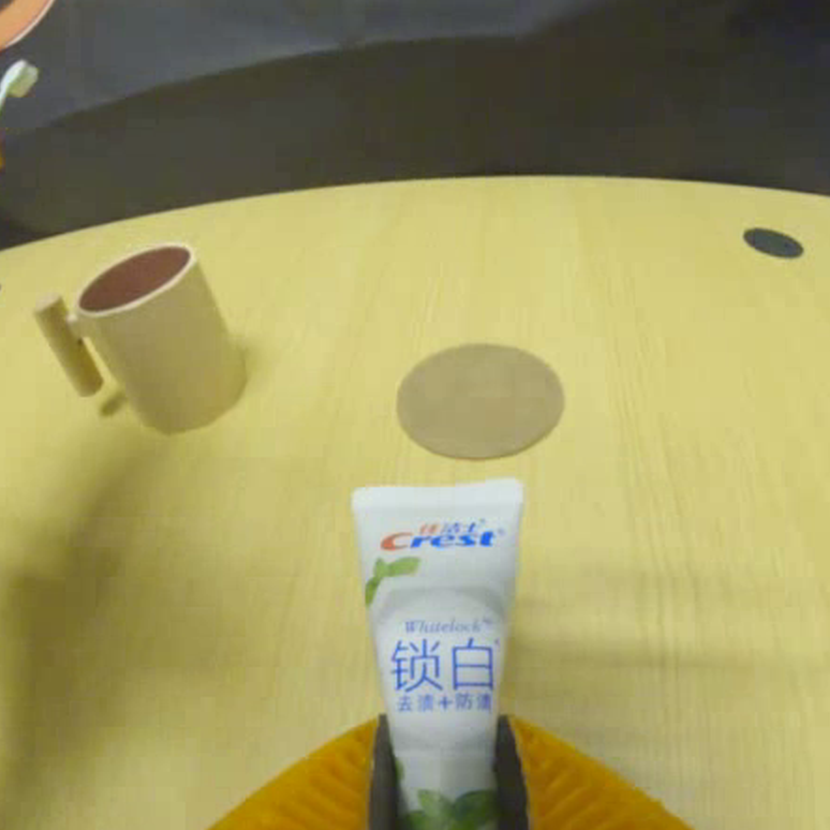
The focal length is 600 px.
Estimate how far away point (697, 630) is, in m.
0.216
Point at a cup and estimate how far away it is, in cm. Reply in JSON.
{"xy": [165, 330], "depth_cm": 26.4}
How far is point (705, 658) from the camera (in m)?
0.207
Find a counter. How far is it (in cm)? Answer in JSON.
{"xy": [793, 518], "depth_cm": 24.6}
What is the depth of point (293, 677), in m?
0.214
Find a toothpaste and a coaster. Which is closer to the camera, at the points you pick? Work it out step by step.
Toothpaste: pixel (437, 649), depth ≈ 13.1 cm
Coaster: pixel (480, 400), depth ≈ 30.7 cm
Comparison: 13.1 < 30.7
Answer: toothpaste
